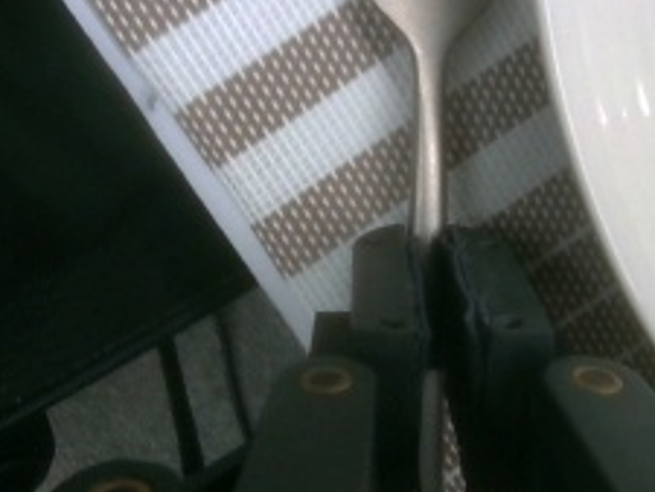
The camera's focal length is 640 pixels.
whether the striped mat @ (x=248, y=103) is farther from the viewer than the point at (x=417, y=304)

yep

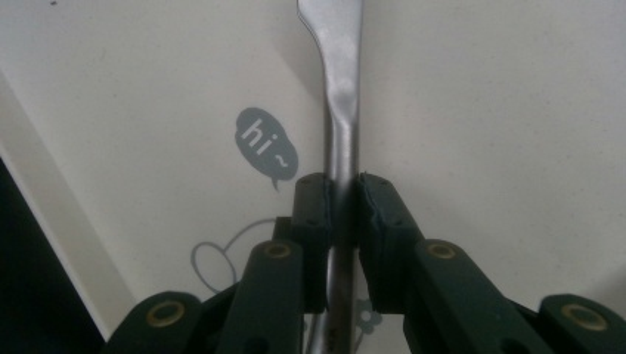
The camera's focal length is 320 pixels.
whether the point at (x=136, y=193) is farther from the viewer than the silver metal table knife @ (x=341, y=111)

yep

